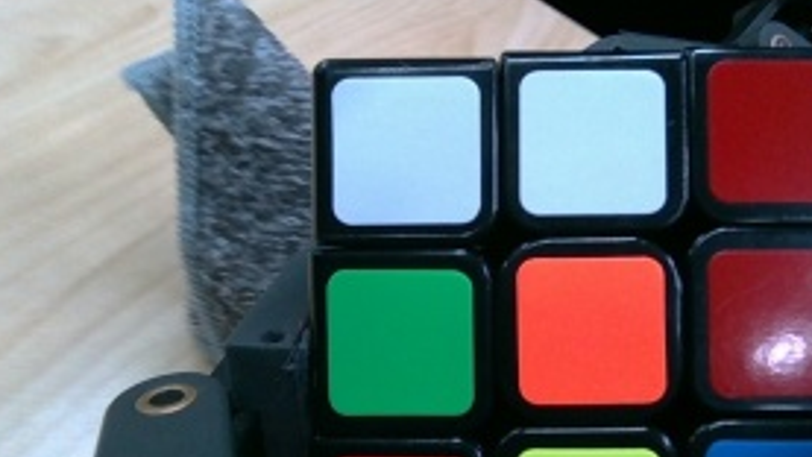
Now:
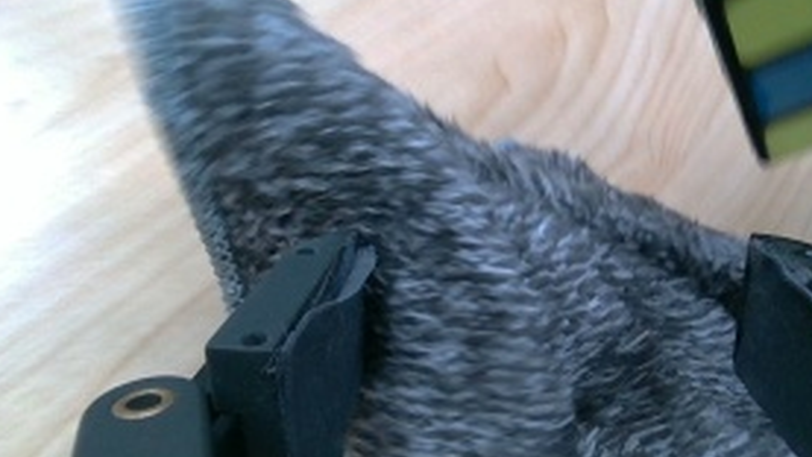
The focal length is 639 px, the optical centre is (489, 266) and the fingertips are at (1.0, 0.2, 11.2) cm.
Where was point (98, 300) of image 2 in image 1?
[53, 236]
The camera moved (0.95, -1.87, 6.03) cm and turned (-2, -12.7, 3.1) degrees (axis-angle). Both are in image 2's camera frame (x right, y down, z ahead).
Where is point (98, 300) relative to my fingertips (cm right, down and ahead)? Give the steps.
Same point in image 1: (53, 236)
Lens distortion: small
Without the rotation = (53, 236) rotated by (2, 12.7, -3.1) degrees = (234, 236)
Parallax in x = 234 − 98 = 136 px
Pixels from centre = 234 − 489 = -255 px
Depth = (focal length × move right − pixels from centre × move ahead) / parallax = (639 × 0.95 − (-255) × 6.03) / 136 = (607.05 − (-1537.65)) / 136 = 2144.7 / 136 = 15.8 cm
Right of the camera = (x − centre x) × depth / focal length = (98 − 489) × 15.8 / 639 = -9.7 cm
Down from the camera = (y − centre y) × depth / focal length = (300 − 266) × 15.8 / 639 = 0.8 cm
From the fingertips = (right, down, depth) − fingertips = (-9.7, 0.8, 15.8) − (1.0, 0.2, 11.2) = (-10.7, 0.6, 4.6) cm
Would the fingertips close on that exact spot? no
